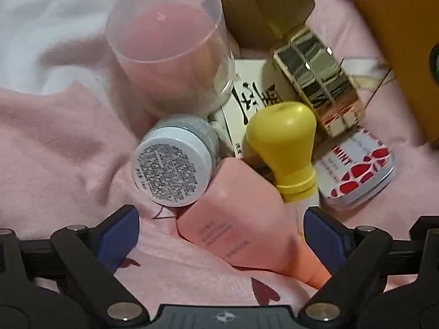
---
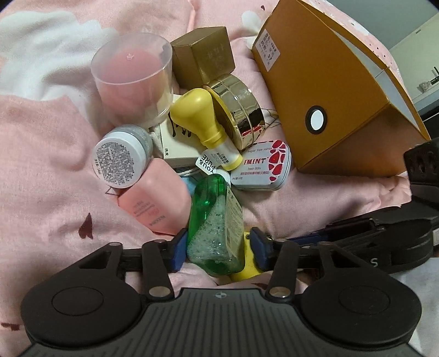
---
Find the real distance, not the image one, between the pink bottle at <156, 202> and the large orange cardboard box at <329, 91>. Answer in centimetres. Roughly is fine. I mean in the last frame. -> The direct distance between the pink bottle at <156, 202> and the large orange cardboard box at <329, 91> works out to 17 centimetres.
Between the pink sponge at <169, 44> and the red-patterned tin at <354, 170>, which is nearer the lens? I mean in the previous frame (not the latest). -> Of the pink sponge at <169, 44> and the red-patterned tin at <354, 170>, the one nearer the lens is the pink sponge.
